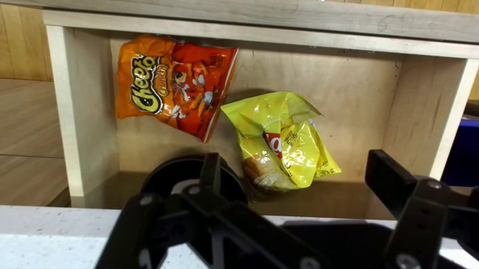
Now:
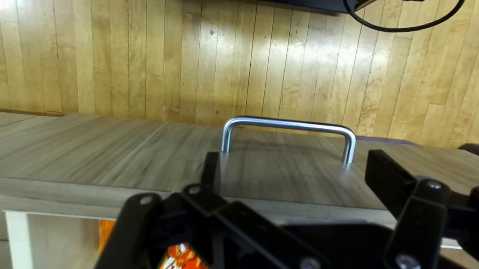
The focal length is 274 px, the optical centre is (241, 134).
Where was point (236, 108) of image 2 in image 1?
hidden
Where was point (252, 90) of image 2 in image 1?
hidden
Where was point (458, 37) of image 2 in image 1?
out of view
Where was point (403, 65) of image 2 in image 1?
hidden
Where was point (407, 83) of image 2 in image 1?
hidden
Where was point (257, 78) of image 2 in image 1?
hidden
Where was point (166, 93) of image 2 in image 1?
hidden
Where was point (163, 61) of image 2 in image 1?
hidden
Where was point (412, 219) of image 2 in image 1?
on the gripper
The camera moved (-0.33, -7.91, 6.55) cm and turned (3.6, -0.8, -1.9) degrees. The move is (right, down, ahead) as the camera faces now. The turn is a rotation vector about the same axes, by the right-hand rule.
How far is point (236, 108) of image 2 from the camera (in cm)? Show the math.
Match in image 1: hidden, so can't triangulate
Depth ≈ 91.9 cm
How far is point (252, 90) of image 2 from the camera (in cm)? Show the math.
Match in image 1: hidden, so can't triangulate
Depth ≈ 90.5 cm
